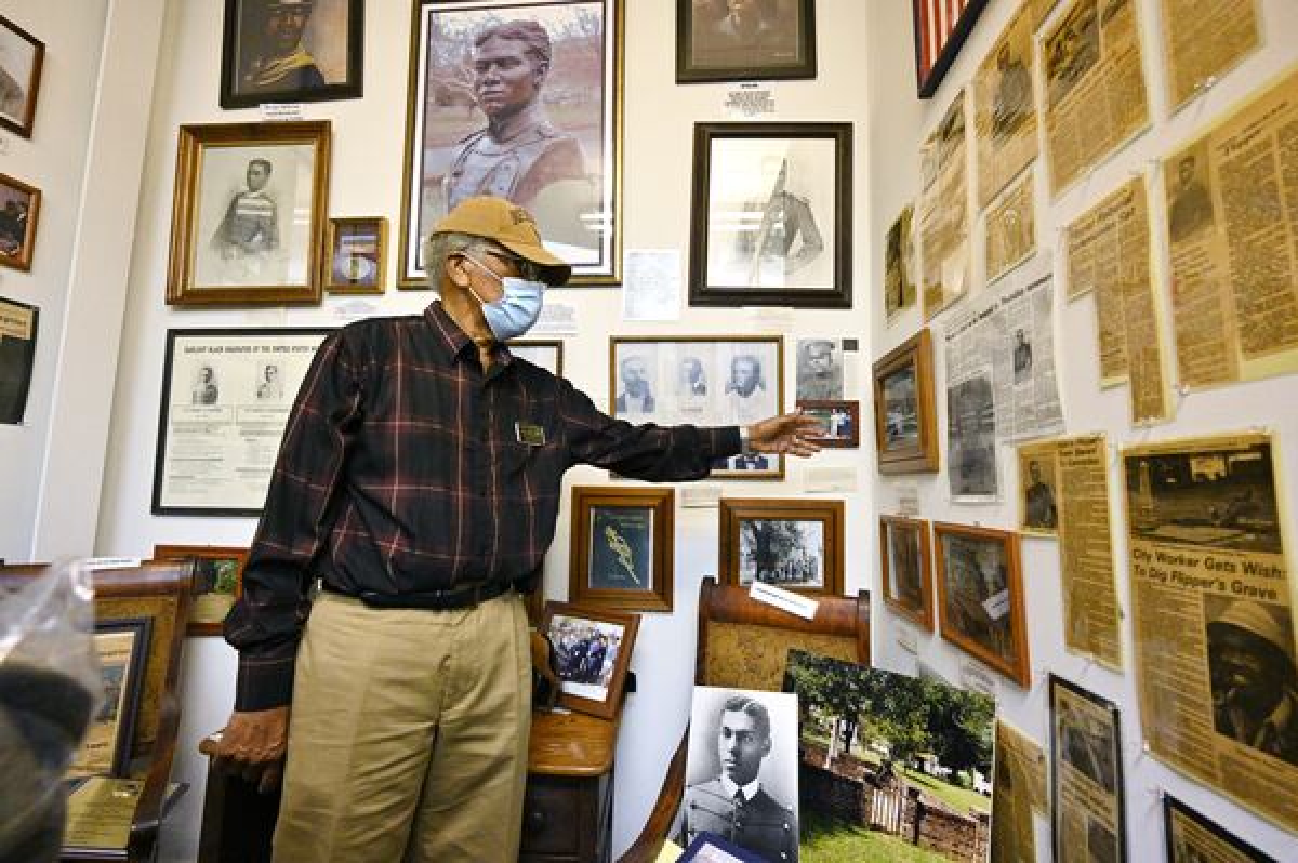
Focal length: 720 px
the yellow baseball cap located at x=505, y=232 depth estimate (metres):
1.2
distance from camera to the small framed photo located at x=773, y=215 (metres):
1.6
the blue face mask located at x=511, y=306 camera range (metres):
1.2
pixel x=293, y=221 distance to camera (metres):
1.7
depth reading for the framed document located at x=226, y=416 (metres):
1.7
farther from lens, the large framed portrait of soldier located at x=249, y=215 or pixel x=1171, y=546:
large framed portrait of soldier located at x=249, y=215
